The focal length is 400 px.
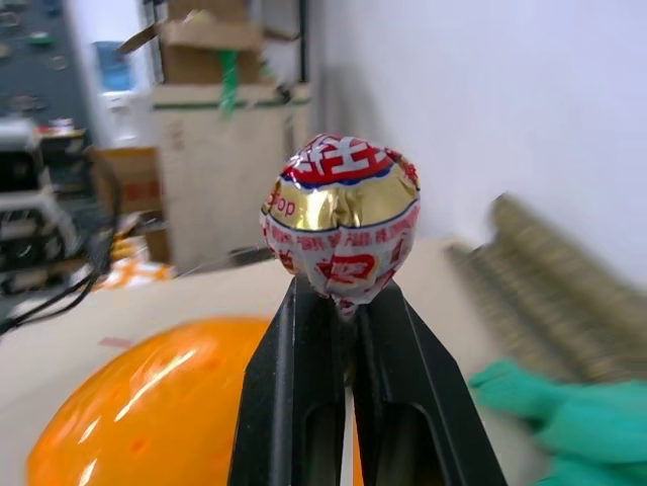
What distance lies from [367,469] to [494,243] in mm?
720

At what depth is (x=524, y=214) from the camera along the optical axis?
63.7 cm

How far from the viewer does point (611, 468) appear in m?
0.284

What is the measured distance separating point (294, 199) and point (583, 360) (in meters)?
0.520

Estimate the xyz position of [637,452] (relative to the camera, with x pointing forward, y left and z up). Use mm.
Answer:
(276, -225, -146)

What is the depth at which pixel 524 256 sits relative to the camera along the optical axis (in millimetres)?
638

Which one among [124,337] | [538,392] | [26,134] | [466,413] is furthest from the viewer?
[124,337]

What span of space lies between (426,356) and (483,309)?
57.1cm

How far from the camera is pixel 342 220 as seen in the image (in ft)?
0.201

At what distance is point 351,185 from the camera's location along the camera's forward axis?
0.063 m

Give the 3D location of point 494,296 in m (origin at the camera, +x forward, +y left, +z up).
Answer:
(0.597, -0.268, -0.079)

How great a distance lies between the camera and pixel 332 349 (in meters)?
0.064

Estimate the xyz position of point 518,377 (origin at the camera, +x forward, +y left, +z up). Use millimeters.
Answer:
(373, -190, -126)

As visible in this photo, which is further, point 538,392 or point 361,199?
point 538,392

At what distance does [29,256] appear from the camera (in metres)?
0.270

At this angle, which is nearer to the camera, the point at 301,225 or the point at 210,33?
the point at 301,225

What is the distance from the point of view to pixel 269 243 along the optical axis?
2.75 inches

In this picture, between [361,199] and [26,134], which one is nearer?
[361,199]

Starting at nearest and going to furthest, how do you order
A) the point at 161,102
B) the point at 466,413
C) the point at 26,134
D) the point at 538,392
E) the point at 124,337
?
the point at 466,413 < the point at 26,134 < the point at 538,392 < the point at 124,337 < the point at 161,102

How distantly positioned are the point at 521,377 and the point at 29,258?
41.8cm

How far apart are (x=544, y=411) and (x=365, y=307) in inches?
13.91

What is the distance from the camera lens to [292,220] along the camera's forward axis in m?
0.064

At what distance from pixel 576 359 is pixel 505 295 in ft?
0.490
